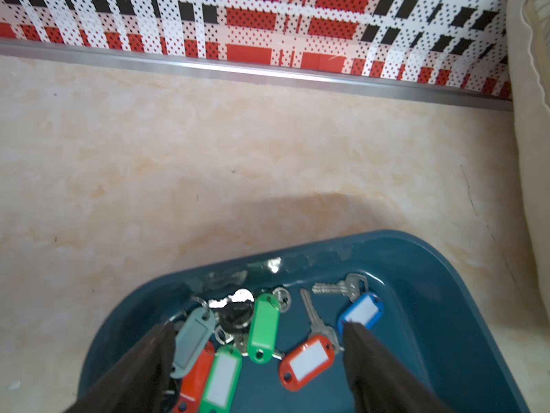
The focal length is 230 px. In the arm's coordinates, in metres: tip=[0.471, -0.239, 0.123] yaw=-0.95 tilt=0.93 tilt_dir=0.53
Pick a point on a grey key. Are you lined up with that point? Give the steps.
Grey key: pixel (318, 327)
Where the gripper would land if lowered straight down: (241, 330)
Offset right in the picture ~ 0.066 m
Offset up in the picture ~ 0.002 m
Picture right, in the arm's axes = (cos(yaw), sin(yaw)) = (cos(-0.95), sin(-0.95)) = (0.582, -0.813)
Picture up, in the arm's axes = (-sin(yaw), cos(yaw)) = (0.813, 0.582)
Move = offset right * picture right + offset up * picture up = 0.066 * (0.582, -0.813) + 0.002 * (0.813, 0.582) = (0.040, -0.052) m
New position = tip + move = (0.471, -0.239) + (0.040, -0.052) = (0.511, -0.291) m
Length of the move = sqrt(0.040**2 + (-0.052)**2) = 0.066 m
Lined up (within 0.02 m)? 0.066 >= 0.02, so no
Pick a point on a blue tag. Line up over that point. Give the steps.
Blue tag: pixel (364, 313)
Where the gripper would land if lowered straight down: (241, 330)
Offset right in the picture ~ 0.107 m
Offset up in the picture ~ 0.012 m
Picture right, in the arm's axes = (cos(yaw), sin(yaw)) = (cos(-0.95), sin(-0.95)) = (0.582, -0.813)
Picture up, in the arm's axes = (-sin(yaw), cos(yaw)) = (0.813, 0.582)
Move = offset right * picture right + offset up * picture up = 0.107 * (0.582, -0.813) + 0.012 * (0.813, 0.582) = (0.072, -0.080) m
New position = tip + move = (0.471, -0.239) + (0.072, -0.080) = (0.543, -0.319) m
Length of the move = sqrt(0.072**2 + (-0.080)**2) = 0.108 m
Lined up before the move (within 0.02 m)? 0.108 >= 0.02, so no
